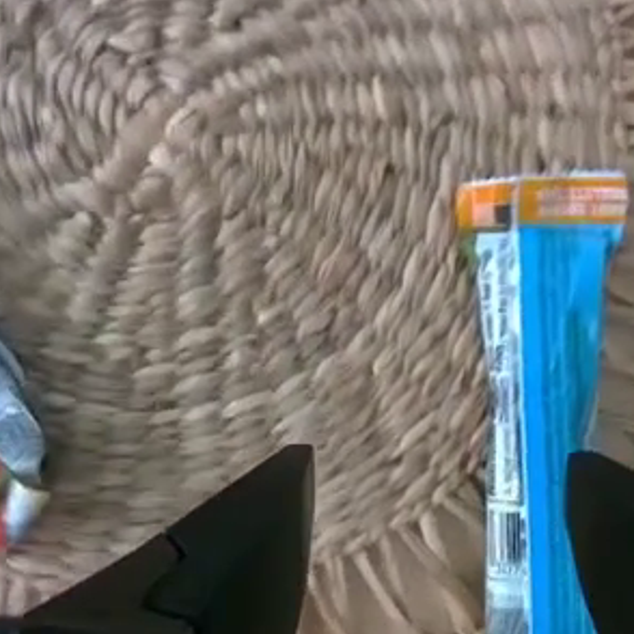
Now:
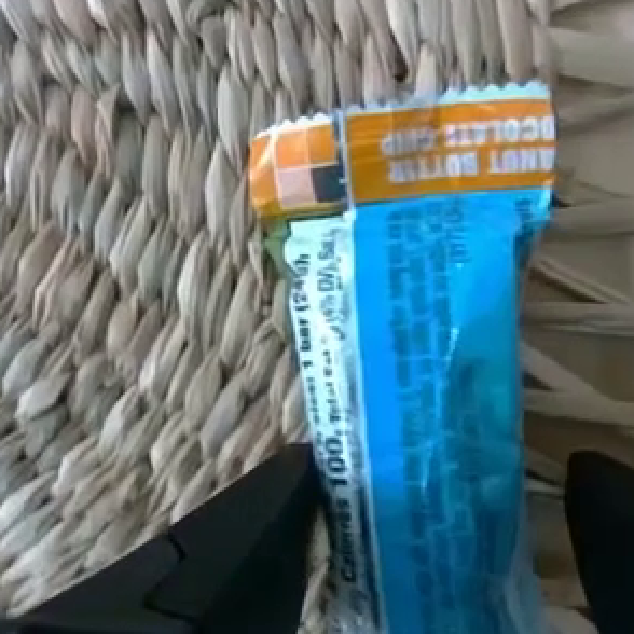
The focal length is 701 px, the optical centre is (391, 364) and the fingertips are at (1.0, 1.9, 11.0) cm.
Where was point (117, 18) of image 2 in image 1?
[392, 118]
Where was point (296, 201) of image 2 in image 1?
[482, 222]
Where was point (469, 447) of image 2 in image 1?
[574, 352]
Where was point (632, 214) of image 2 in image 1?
out of view
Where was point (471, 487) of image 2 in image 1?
[576, 373]
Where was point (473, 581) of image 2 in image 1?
[572, 423]
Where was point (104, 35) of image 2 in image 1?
[383, 126]
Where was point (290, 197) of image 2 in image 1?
[479, 219]
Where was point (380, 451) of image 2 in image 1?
[528, 350]
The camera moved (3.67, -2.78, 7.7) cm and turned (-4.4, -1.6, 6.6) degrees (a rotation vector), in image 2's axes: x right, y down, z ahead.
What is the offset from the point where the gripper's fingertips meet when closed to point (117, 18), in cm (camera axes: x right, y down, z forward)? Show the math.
In image 1: (392, 118)
Lens distortion: small
With the camera's turn undone = (392, 118) rotated by (4.4, 1.6, -6.6) degrees = (380, 56)
Shift in x = 380 − 117 = 263 px
Pixels from centre = 380 − 391 = -11 px
Depth = (focal length × move right − pixels from centre × move ahead) ÷ shift = (701 × 3.67 − (-11) × 7.7) ÷ 263 = (2572.67 − (-84.7)) ÷ 263 = 2657.37 ÷ 263 = 10.1 cm
Right of the camera = (x − centre x) × depth ÷ focal length = (117 − 391) × 10.1 ÷ 701 = -3.9 cm
Down from the camera = (y − centre y) × depth ÷ focal length = (18 − 364) × 10.1 ÷ 701 = -5.0 cm
From the fingertips = (right, down, depth) − fingertips = (-3.9, -5.0, 10.1) − (1.0, 1.9, 11.0) = (-4.9, -6.9, -0.9) cm
Would closing now pinch that exact spot? no
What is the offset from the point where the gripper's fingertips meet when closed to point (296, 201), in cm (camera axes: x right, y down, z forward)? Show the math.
In image 1: (482, 222)
Lens distortion: small
With the camera's turn undone = (482, 222) rotated by (4.4, 1.6, -6.6) degrees = (483, 153)
Shift in x = 483 − 296 = 187 px
Pixels from centre = 483 − 391 = 92 px
Depth = (focal length × move right − pixels from centre × move ahead) ÷ shift = (701 × 3.67 − 92 × 7.7) ÷ 187 = (2572.67 − 708.4) ÷ 187 = 1864.27 ÷ 187 = 10.0 cm
Right of the camera = (x − centre x) × depth ÷ focal length = (296 − 391) × 10.0 ÷ 701 = -1.4 cm
Down from the camera = (y − centre y) × depth ÷ focal length = (201 − 364) × 10.0 ÷ 701 = -2.3 cm
From the fingertips = (right, down, depth) − fingertips = (-1.4, -2.3, 10.0) − (1.0, 1.9, 11.0) = (-2.4, -4.2, -1.0) cm
Would closing now pinch that exact spot? no
